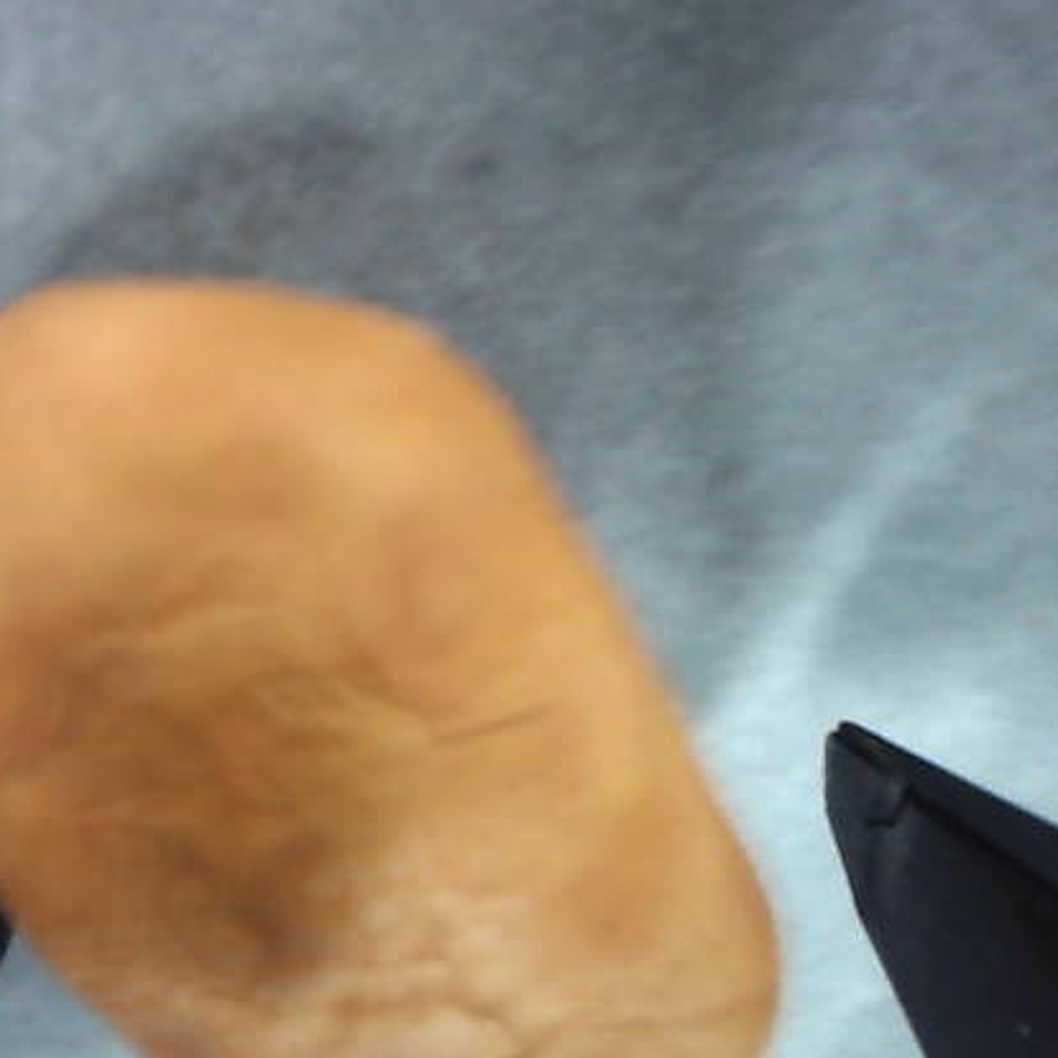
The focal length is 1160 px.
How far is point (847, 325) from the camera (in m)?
0.151
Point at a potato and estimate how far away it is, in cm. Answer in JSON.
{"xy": [290, 714], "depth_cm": 9.8}
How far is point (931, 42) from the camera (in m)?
0.142
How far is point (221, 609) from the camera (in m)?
0.095
